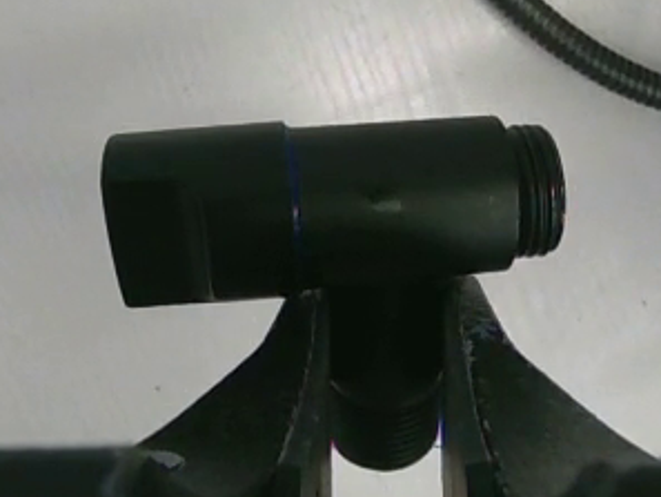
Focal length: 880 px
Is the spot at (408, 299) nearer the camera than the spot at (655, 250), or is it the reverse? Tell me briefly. The spot at (408, 299) is closest.
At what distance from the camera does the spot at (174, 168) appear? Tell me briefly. Around 122mm.
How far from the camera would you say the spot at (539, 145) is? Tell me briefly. Close to 128mm.
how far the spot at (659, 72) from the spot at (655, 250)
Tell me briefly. 70mm
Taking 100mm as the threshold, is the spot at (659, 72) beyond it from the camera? yes
